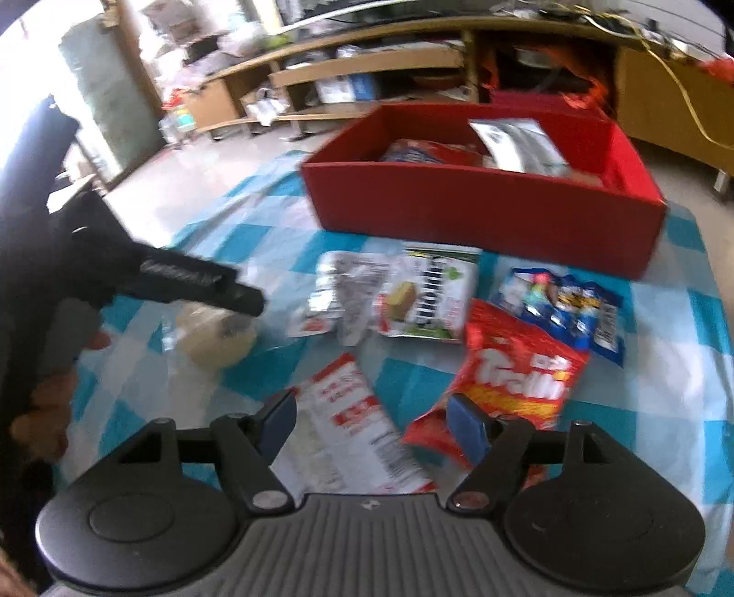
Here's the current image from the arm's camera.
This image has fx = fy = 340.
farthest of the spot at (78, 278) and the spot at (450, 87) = The spot at (450, 87)
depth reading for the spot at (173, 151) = 74 in
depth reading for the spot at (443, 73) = 34 in
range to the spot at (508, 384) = 7 in
